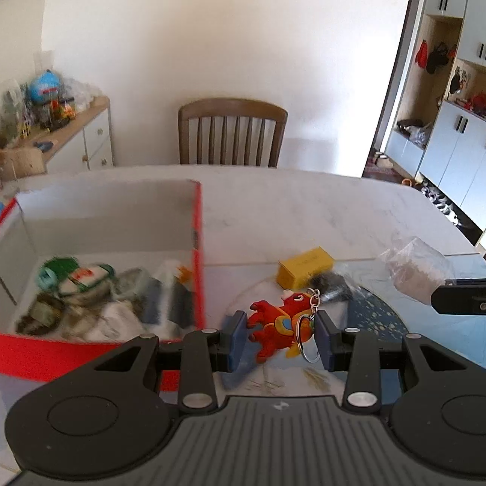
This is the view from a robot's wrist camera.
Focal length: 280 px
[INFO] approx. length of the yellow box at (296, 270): 0.08 m
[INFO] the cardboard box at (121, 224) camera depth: 0.33 m
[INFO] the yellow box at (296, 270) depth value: 0.35 m
